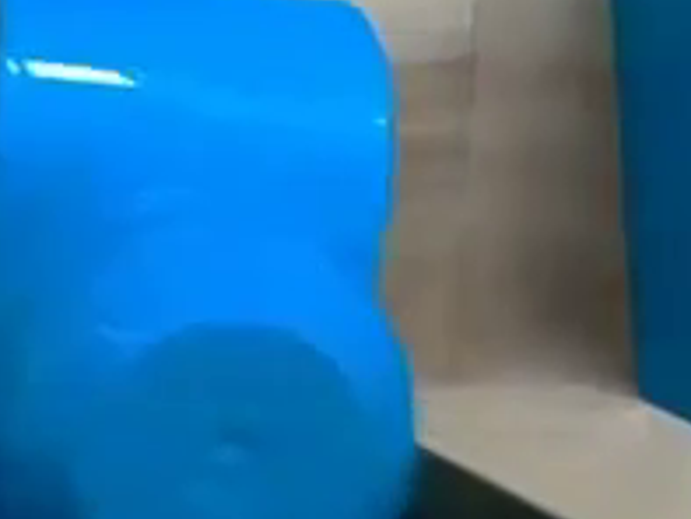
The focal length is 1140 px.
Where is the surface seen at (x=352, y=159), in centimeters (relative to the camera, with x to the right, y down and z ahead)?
(0.0, -0.8, 9.1)

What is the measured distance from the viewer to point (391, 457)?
0.254 feet

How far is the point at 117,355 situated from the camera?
0.230 ft

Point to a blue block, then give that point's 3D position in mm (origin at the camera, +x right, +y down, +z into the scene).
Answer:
[177,366], at (-10, 7, 70)

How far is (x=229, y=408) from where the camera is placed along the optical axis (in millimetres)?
72

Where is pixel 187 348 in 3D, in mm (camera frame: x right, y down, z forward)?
(-10, 6, 71)

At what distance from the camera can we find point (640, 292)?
142 mm

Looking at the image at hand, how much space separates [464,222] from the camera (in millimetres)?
135

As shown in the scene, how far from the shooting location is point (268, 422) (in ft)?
0.239

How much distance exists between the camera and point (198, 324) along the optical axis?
7.1 centimetres

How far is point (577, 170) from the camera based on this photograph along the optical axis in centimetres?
13.9

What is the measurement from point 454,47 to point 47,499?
0.247 ft
